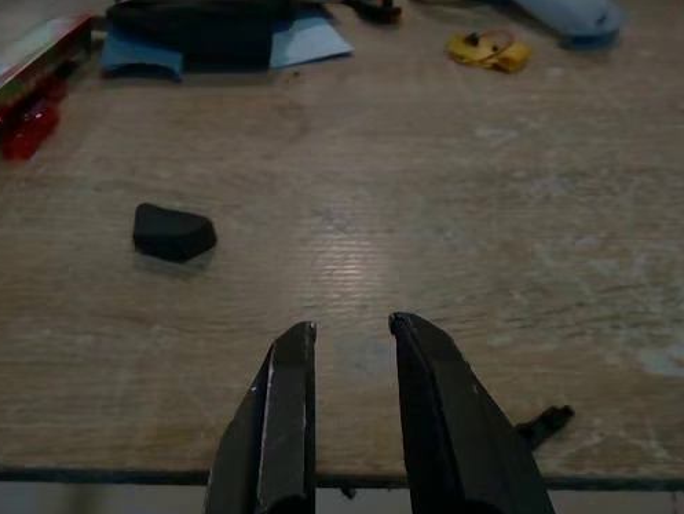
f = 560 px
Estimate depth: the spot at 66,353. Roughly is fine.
18 centimeters
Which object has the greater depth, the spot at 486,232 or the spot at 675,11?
the spot at 675,11
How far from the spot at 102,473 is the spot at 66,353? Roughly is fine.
5 centimeters
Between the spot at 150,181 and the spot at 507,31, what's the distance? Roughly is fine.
26 centimeters
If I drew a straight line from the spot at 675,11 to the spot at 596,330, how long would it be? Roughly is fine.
32 centimeters
